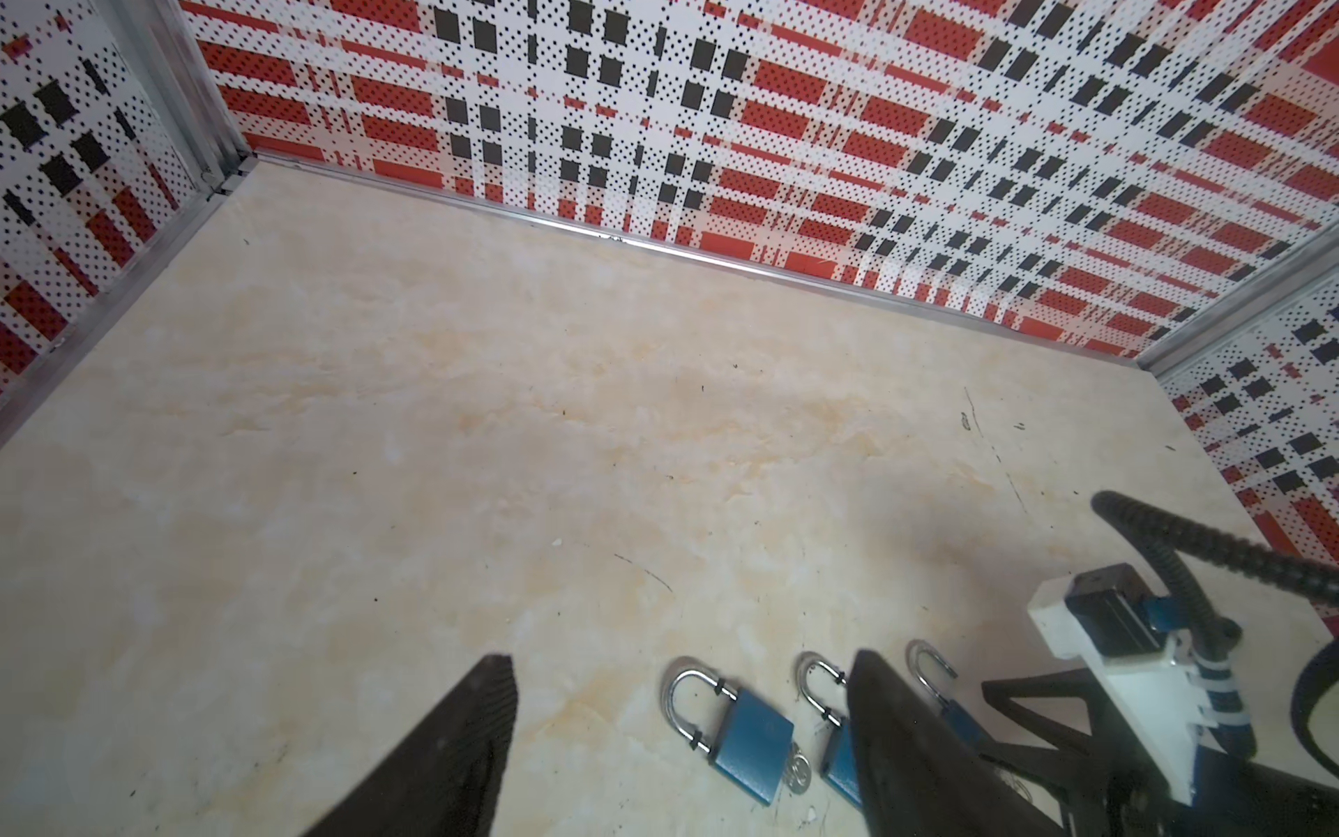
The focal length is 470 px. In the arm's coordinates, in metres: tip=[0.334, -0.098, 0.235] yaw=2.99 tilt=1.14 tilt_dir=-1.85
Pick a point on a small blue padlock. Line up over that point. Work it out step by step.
Small blue padlock: at (750, 754)
Where the gripper would land: (574, 761)
Error right in the picture ≈ 0.101 m
Error up in the picture ≈ 0.002 m
Picture right, in the arm's axes = (cos(yaw), sin(yaw)) = (cos(2.99), sin(2.99)) = (-0.989, 0.151)
Picture up, in the arm's axes = (-sin(yaw), cos(yaw)) = (-0.151, -0.989)
Move = error right · picture right + error up · picture up = 0.101 · (-0.989, 0.151) + 0.002 · (-0.151, -0.989) = (-0.100, 0.013) m
Target = tip + move = (0.334, -0.098) + (-0.100, 0.013) = (0.234, -0.085) m
Distance to move = √((-0.100)² + 0.013²) = 0.101 m
Lined up to begin with (within 0.02 m)? 0.101 ≥ 0.02, so no
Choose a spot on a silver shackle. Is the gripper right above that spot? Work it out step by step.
Silver shackle: at (811, 658)
Where the gripper would land: (574, 761)
Error right in the picture ≈ 0.158 m
Error up in the picture ≈ 0.056 m
Picture right, in the arm's axes = (cos(yaw), sin(yaw)) = (cos(2.99), sin(2.99)) = (-0.989, 0.151)
Picture up, in the arm's axes = (-sin(yaw), cos(yaw)) = (-0.151, -0.989)
Move = error right · picture right + error up · picture up = 0.158 · (-0.989, 0.151) + 0.056 · (-0.151, -0.989) = (-0.165, -0.032) m
Target = tip + move = (0.334, -0.098) + (-0.165, -0.032) = (0.169, -0.130) m
Distance to move = √((-0.165)² + (-0.032)²) = 0.168 m
Lined up (within 0.02 m)? 0.168 ≥ 0.02, so no
